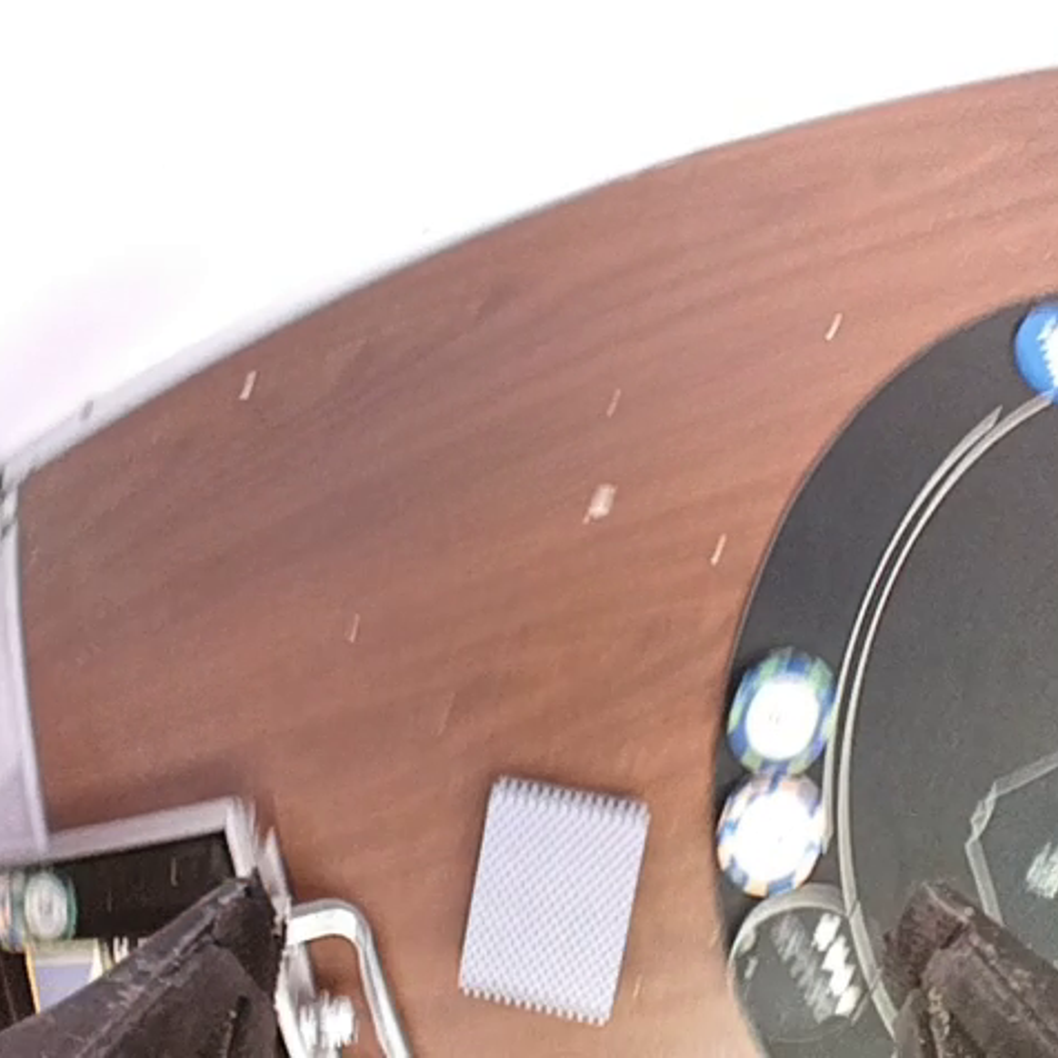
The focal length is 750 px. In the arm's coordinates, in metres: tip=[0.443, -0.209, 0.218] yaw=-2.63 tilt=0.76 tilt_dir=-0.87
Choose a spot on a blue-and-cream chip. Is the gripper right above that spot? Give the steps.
Blue-and-cream chip: at (781, 714)
Spot straight below the gripper: (673, 837)
Offset right in the image ≈ 0.044 m
Offset up in the image ≈ 0.048 m
Image right, in the arm's axes = (cos(yaw), sin(yaw)) = (cos(-2.63), sin(-2.63)) = (-0.872, -0.490)
Image up, in the arm's axes = (-sin(yaw), cos(yaw)) = (0.490, -0.872)
Move = offset right * image right + offset up * image up = 0.044 * (-0.872, -0.490) + 0.048 * (0.490, -0.872) = (-0.015, -0.063) m
New position = tip + move = (0.443, -0.209) + (-0.015, -0.063) = (0.428, -0.272) m
Distance to move = sqrt((-0.015)^2 + (-0.063)^2) = 0.065 m
Lined up (within 0.02 m)? 0.065 >= 0.02, so no
